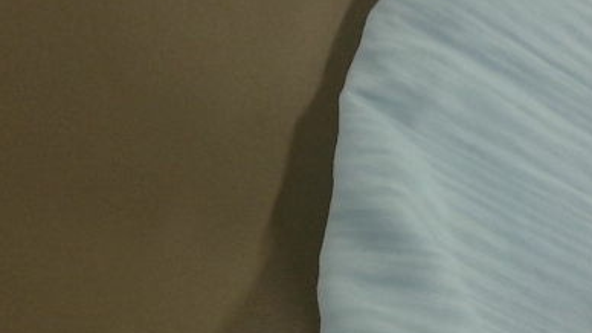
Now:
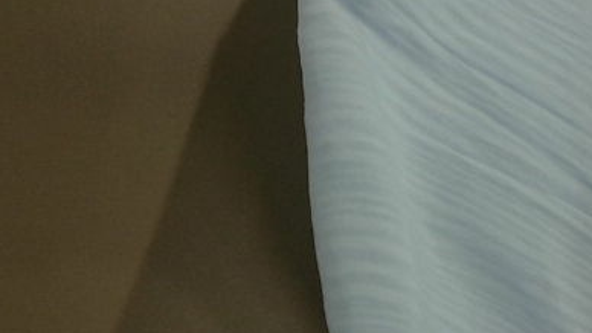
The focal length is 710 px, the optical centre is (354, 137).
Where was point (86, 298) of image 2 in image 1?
out of view
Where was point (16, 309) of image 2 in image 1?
out of view
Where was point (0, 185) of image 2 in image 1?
[67, 230]
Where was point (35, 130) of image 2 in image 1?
[105, 168]
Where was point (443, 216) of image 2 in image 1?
[557, 262]
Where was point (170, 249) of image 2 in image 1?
[251, 301]
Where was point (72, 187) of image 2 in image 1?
[145, 231]
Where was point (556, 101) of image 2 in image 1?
out of view
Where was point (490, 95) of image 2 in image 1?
out of view
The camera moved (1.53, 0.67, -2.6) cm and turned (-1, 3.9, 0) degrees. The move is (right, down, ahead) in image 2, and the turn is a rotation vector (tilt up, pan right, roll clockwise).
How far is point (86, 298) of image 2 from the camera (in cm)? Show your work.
Same point in image 1: out of view, so can't triangulate
Estimated depth ~ 20.5 cm
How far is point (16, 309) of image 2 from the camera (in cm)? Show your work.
Same point in image 1: out of view, so can't triangulate
Estimated depth ~ 20.0 cm
